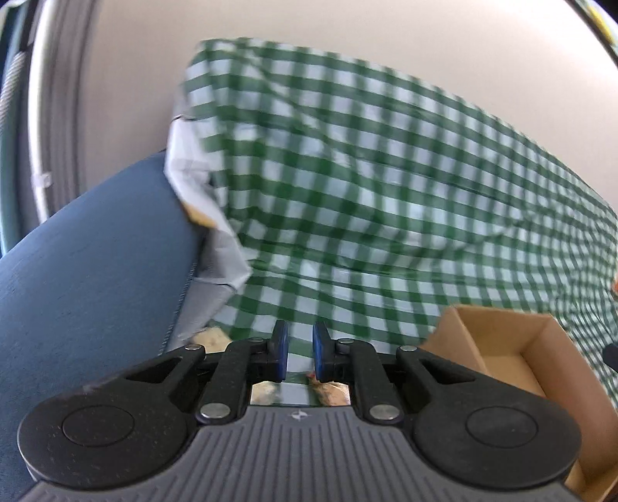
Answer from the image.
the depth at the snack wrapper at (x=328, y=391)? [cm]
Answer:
31.0 centimetres
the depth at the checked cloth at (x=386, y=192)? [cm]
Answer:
53.3 centimetres
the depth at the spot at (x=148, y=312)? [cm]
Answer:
24.7 centimetres
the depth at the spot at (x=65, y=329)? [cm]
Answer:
14.4 centimetres
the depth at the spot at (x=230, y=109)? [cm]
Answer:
41.8 centimetres
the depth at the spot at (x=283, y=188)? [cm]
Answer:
49.4 centimetres
